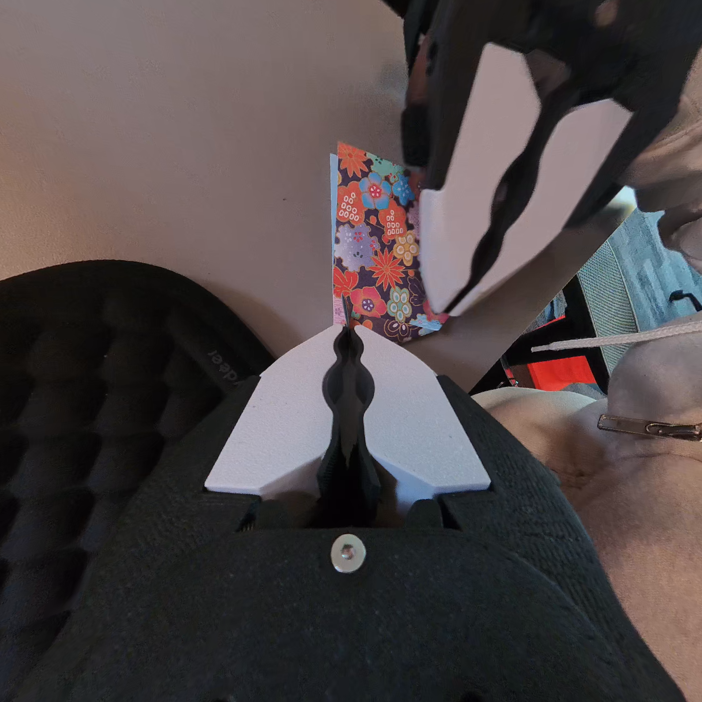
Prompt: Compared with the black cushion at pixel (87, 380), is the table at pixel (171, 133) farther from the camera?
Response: yes

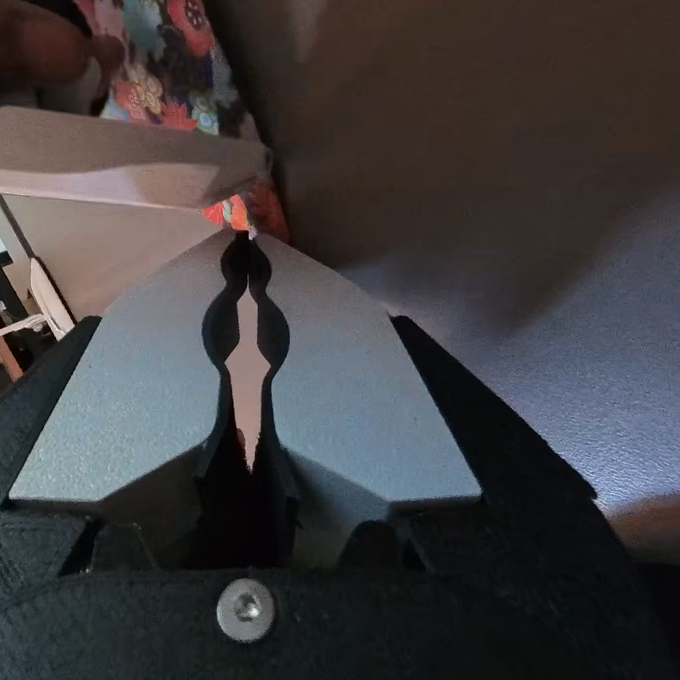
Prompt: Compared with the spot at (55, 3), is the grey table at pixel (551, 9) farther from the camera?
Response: no

